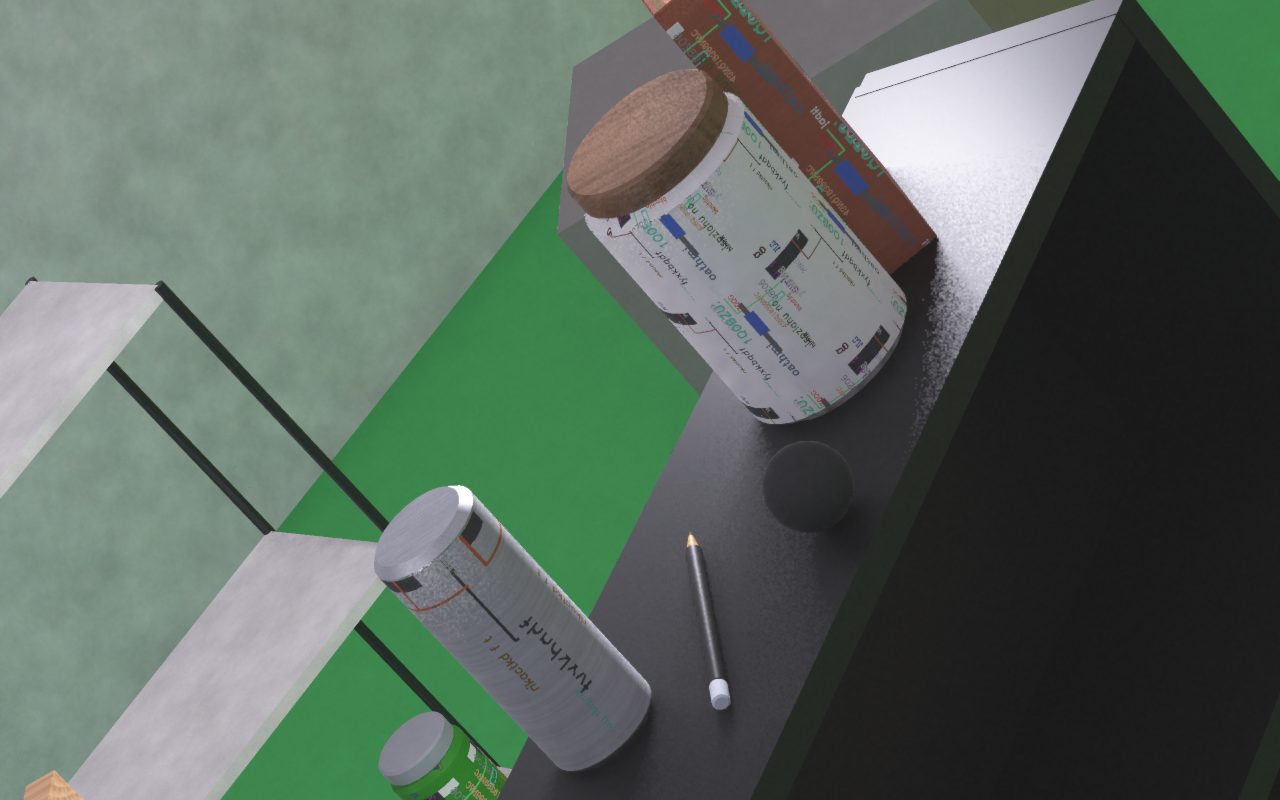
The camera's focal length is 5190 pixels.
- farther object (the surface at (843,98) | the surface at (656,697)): surface at (843,98)
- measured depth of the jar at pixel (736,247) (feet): 7.5
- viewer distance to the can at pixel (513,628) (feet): 7.2
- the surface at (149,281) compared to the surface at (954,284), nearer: surface at (954,284)
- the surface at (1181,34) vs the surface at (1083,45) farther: surface at (1181,34)
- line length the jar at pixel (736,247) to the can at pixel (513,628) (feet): 0.7
